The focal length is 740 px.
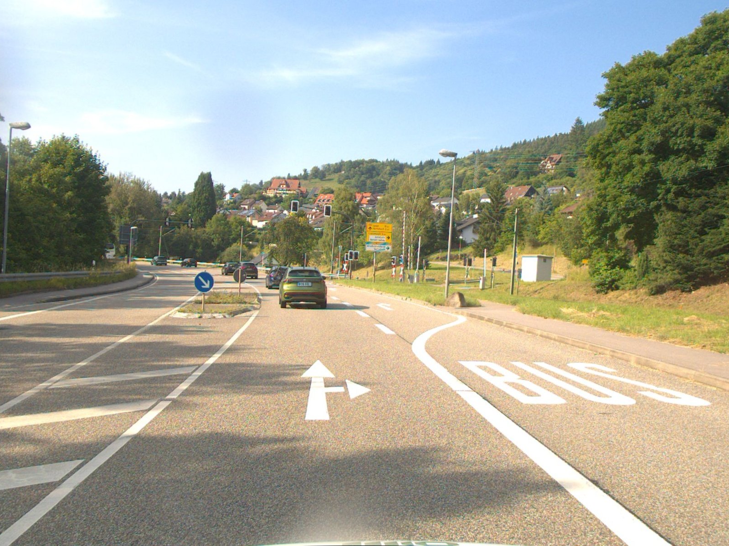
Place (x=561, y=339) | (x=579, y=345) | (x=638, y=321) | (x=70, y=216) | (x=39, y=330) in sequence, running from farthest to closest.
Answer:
(x=70, y=216)
(x=638, y=321)
(x=39, y=330)
(x=561, y=339)
(x=579, y=345)

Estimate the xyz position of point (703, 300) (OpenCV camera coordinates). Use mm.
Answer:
(21536, 1672, 46899)

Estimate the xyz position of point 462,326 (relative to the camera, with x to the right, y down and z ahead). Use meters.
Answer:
(2.74, 1.45, 20.67)

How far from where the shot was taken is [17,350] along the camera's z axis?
13.6 m

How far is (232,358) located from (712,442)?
800 cm

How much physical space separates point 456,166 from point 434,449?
2784 centimetres

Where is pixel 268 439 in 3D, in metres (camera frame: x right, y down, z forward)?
(-0.88, 1.45, 6.72)

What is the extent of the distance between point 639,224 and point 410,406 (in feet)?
176

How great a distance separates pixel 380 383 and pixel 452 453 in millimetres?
3849

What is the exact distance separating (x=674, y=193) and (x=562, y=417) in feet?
156

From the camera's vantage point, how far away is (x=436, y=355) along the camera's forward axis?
13.8 m

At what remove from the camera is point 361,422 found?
24.9 feet

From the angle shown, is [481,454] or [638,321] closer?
[481,454]

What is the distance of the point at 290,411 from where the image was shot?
821 centimetres

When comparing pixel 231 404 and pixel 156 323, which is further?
pixel 156 323

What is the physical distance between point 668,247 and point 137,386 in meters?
48.0

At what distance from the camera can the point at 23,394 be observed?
8.98m

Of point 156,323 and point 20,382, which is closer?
point 20,382

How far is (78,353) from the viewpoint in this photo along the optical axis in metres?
13.3

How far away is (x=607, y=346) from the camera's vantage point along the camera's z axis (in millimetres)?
14794

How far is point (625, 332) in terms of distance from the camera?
59.9ft

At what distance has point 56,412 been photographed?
790 cm

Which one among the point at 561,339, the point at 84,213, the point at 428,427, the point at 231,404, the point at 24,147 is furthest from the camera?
the point at 84,213
